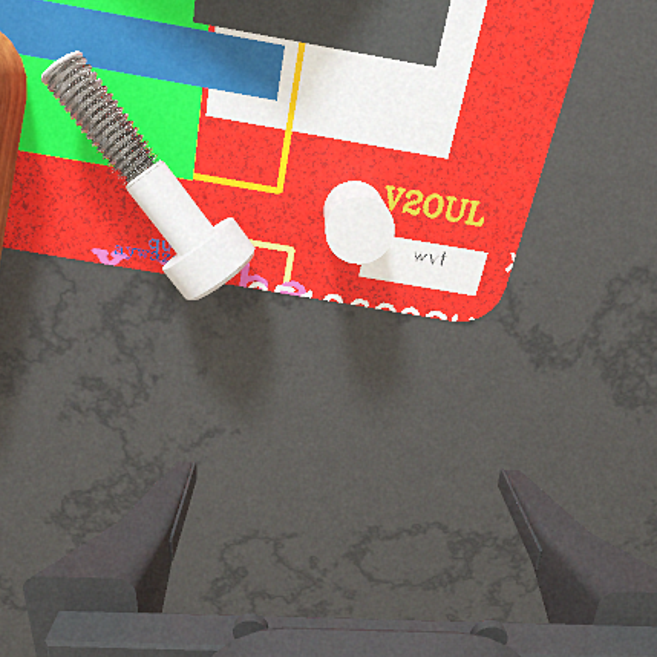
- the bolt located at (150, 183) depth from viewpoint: 0.187 meters
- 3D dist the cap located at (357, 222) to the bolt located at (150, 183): 0.068 meters
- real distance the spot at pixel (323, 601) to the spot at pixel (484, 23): 0.257 meters
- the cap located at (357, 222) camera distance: 0.186 meters
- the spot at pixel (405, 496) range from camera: 0.267 meters
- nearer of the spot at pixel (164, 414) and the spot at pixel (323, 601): the spot at pixel (164, 414)
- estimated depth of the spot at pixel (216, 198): 0.212 meters
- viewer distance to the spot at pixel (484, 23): 0.192 meters
